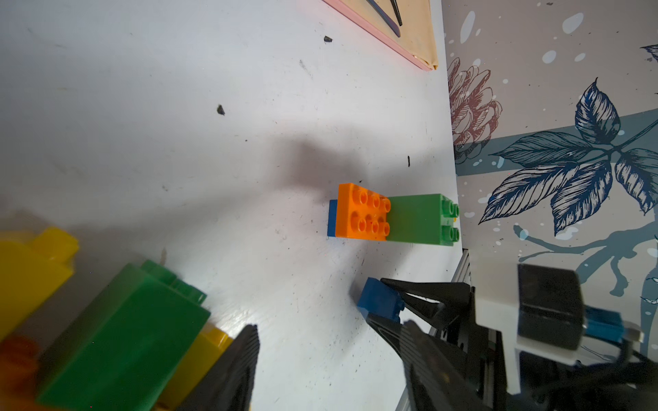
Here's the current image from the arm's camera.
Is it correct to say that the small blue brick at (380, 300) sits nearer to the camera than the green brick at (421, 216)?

No.

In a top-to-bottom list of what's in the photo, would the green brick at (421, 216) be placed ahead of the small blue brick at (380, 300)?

Yes.

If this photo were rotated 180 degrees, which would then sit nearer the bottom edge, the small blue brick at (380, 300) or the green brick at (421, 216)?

The green brick.

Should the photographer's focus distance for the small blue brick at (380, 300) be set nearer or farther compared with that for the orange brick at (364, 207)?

Farther.

